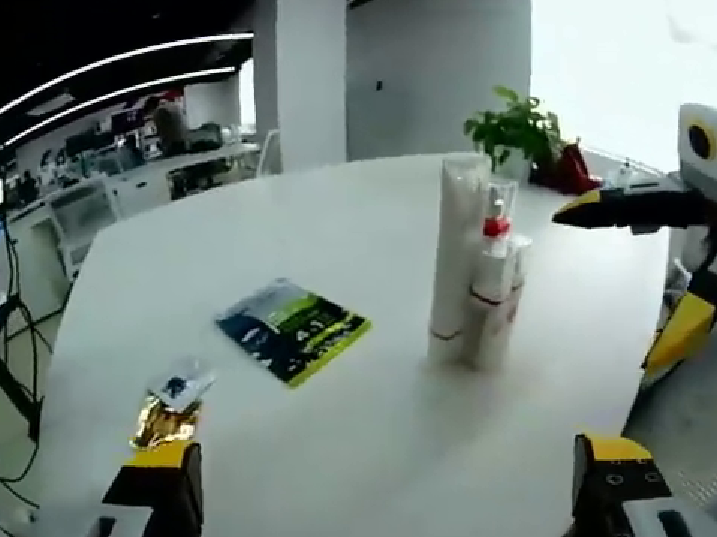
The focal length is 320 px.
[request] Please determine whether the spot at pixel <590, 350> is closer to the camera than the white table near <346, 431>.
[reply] no
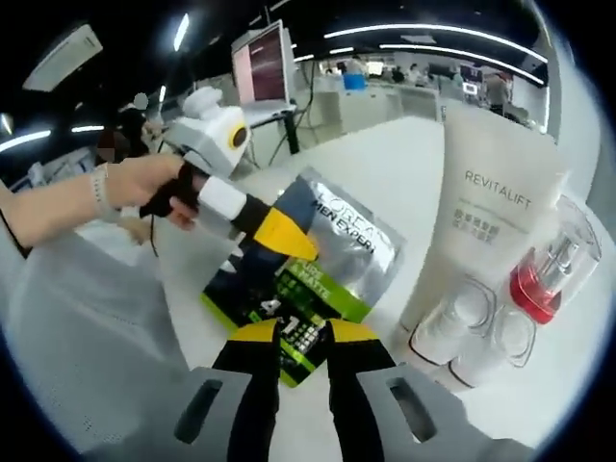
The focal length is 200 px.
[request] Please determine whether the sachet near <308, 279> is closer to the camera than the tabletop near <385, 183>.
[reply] yes
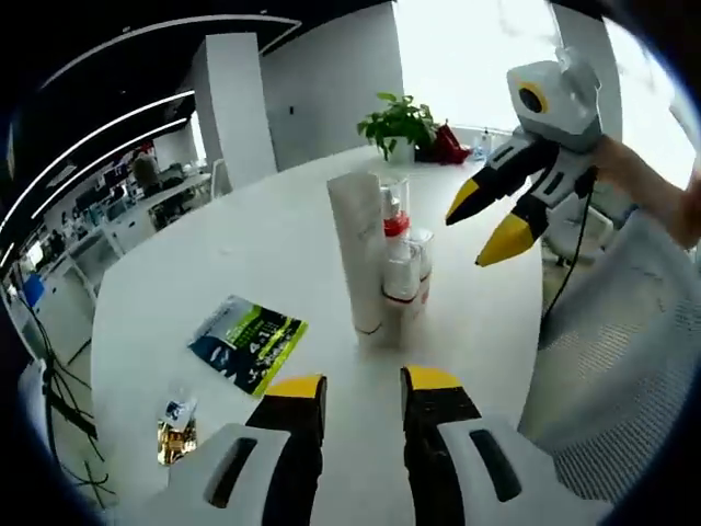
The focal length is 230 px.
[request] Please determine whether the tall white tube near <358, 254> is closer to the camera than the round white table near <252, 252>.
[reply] yes
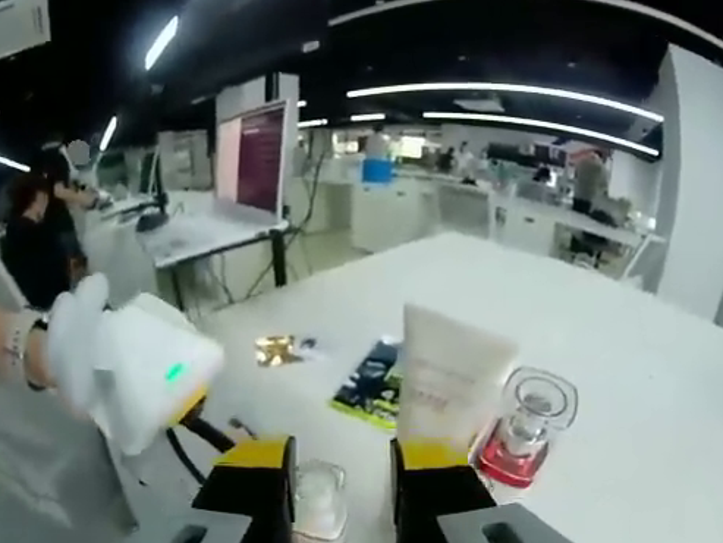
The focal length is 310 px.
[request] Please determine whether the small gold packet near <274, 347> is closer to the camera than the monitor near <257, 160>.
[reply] yes
